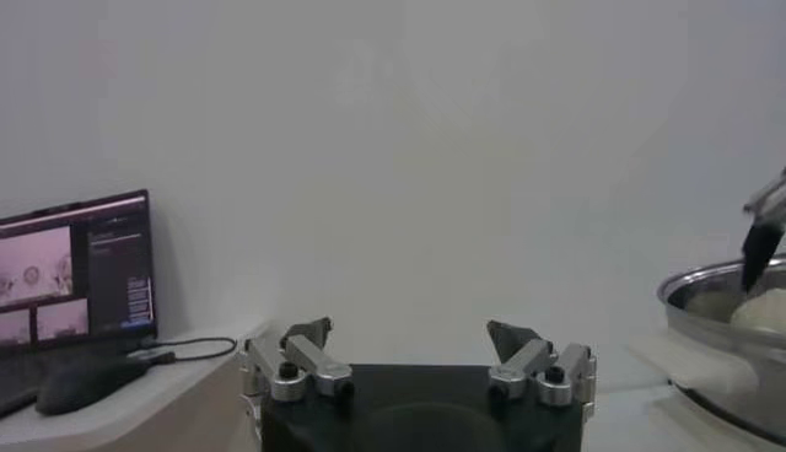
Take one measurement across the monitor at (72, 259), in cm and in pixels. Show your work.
Real size ~ 23.6 cm
Endpoints: (65, 205), (83, 341)
Size in the image = sqrt((83 - 65)**2 + (341 - 205)**2) = 137 px
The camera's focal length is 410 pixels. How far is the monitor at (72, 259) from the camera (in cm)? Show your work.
Distance from the camera = focal length * real size / size in the image = 410 * 23.6 / 137 = 70.6 cm
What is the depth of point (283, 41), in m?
0.661
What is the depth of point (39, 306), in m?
0.685
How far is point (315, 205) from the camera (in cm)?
66.5
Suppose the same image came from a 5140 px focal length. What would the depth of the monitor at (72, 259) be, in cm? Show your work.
Distance from the camera = focal length * real size / size in the image = 5140 * 23.6 / 137 = 885.4 cm
